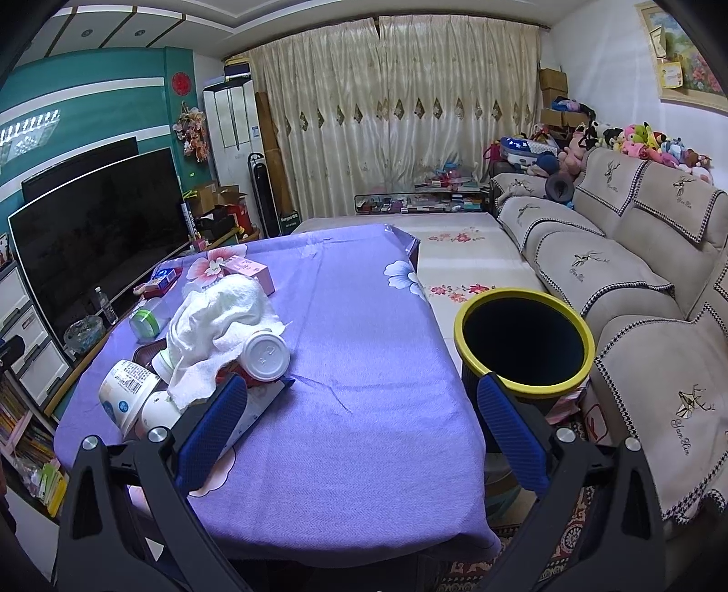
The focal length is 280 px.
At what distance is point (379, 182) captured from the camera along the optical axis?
278.6 centimetres

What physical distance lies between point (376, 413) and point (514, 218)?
1.751m

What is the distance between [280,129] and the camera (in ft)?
8.252

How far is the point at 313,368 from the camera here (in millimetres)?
300

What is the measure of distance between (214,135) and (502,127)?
279.2 centimetres

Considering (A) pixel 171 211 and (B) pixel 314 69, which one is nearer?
(A) pixel 171 211

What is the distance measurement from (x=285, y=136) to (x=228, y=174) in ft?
2.479

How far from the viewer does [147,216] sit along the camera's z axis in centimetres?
151.4

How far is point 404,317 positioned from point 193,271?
1.665ft

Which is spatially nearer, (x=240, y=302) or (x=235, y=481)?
(x=235, y=481)

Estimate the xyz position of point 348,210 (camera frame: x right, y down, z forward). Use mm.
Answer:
(-139, -943, 2914)

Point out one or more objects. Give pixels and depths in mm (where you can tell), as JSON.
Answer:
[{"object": "towel", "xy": [219, 318], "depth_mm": 256}, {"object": "white cup", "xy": [266, 354], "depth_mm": 239}, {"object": "cloth", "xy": [364, 364], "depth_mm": 298}, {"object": "beige sofa", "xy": [637, 273]}, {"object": "bowl", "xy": [125, 392]}]

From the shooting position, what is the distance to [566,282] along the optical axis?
3.051ft

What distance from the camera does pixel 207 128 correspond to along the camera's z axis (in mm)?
2000

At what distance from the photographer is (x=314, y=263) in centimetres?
51.2

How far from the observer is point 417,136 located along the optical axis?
7.989 ft

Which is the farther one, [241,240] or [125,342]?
[241,240]

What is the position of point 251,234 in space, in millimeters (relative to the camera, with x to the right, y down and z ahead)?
(-1018, -587, 2423)
